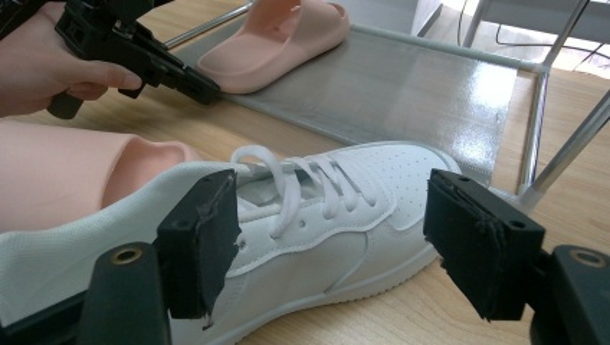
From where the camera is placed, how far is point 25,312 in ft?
0.463

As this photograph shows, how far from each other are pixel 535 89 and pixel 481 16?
1337mm

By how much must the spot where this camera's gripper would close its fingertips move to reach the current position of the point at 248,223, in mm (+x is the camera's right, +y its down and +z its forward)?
(-32, 15, 15)

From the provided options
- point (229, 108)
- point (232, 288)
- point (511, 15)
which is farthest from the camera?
point (511, 15)

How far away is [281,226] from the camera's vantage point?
0.435 feet

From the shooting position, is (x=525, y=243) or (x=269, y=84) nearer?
(x=525, y=243)

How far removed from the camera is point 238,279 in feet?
0.404

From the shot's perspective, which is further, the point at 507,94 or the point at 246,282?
the point at 507,94

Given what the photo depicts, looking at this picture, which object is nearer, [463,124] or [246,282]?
[246,282]

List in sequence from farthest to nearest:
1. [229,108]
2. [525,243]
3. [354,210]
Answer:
[229,108] > [354,210] > [525,243]

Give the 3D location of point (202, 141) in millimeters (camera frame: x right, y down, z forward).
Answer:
(-102, -30, 314)

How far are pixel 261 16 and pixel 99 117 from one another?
23.8cm

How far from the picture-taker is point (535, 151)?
28.9cm

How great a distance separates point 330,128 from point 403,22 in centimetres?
153.7

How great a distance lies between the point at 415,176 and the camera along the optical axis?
0.199 meters

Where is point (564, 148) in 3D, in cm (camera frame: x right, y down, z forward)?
(17.1, -1.5, 20.4)

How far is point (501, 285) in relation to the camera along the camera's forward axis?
6.9cm

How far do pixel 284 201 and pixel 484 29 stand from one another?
2197 millimetres

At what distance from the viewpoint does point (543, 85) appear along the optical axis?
0.368m

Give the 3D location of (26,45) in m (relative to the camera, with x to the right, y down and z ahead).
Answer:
(-0.216, -0.098, 0.242)

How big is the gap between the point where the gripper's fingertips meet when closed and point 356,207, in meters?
0.056

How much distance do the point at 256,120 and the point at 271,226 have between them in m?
0.224

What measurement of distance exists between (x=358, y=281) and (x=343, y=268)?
0.023 metres

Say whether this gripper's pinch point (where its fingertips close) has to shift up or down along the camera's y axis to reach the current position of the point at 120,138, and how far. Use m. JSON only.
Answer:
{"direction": "up", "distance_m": 0.031}

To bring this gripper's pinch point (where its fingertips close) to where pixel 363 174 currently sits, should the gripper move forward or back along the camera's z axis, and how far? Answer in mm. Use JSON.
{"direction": "forward", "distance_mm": 72}

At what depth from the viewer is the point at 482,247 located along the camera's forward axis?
73mm

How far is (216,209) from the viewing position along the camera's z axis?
3.13 inches
